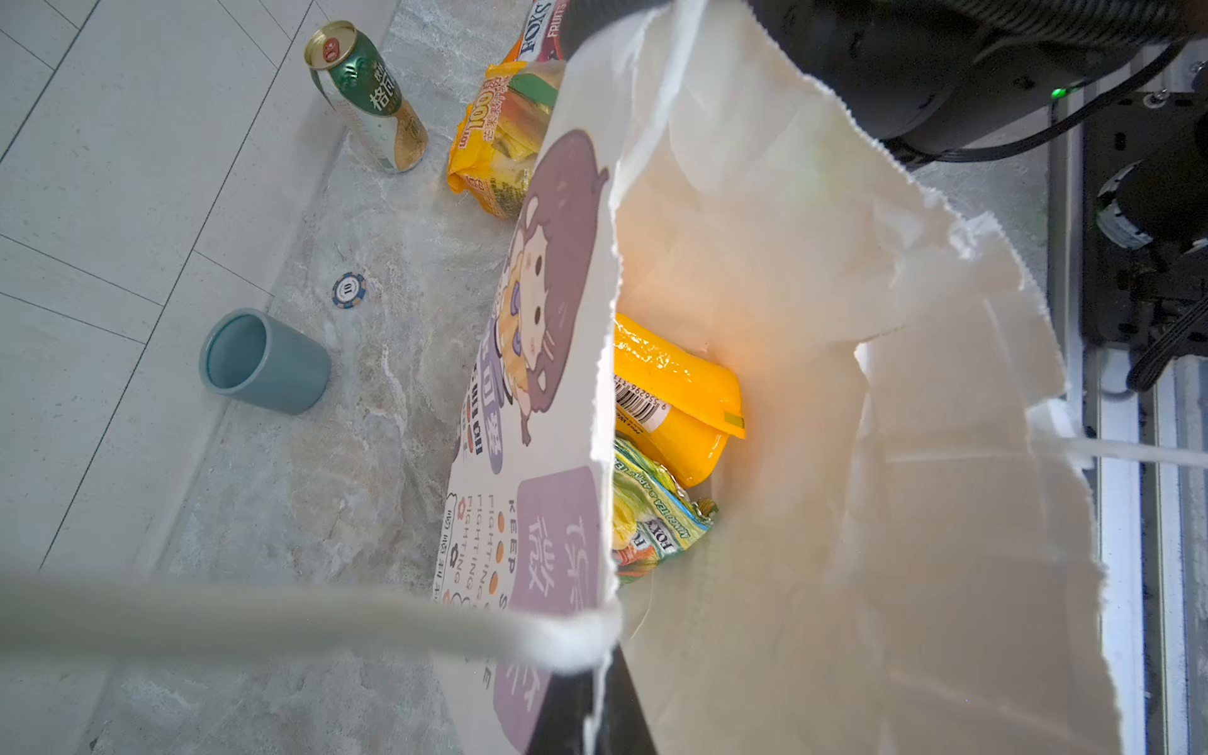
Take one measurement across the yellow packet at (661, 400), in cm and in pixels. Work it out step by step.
Actual span: about 6.3 cm
Edge pixels: (631, 438), (696, 357)
Apparent span = sqrt((696 - 631)^2 + (438 - 357)^2) = 104 px
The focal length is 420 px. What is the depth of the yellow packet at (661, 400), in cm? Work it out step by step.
Depth = focal length * actual span / apparent span = 420 * 6.3 / 104 = 25.4 cm
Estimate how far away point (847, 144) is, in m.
0.14
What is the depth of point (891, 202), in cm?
14.7
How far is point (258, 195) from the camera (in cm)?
48.6
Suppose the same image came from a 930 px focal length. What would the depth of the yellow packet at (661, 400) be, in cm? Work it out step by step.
Depth = focal length * actual span / apparent span = 930 * 6.3 / 104 = 56.3 cm
